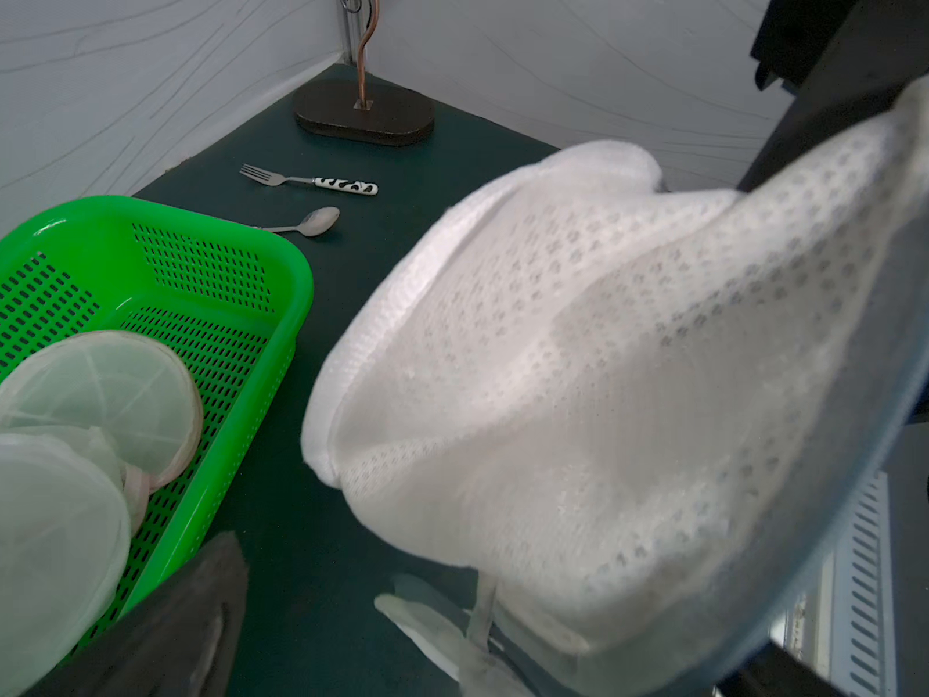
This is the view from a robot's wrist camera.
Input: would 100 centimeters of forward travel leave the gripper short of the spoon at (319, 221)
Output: No
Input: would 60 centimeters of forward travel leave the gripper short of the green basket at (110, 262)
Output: No
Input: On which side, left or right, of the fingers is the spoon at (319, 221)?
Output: That's left.
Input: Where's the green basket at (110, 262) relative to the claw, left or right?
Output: Left, that's it.
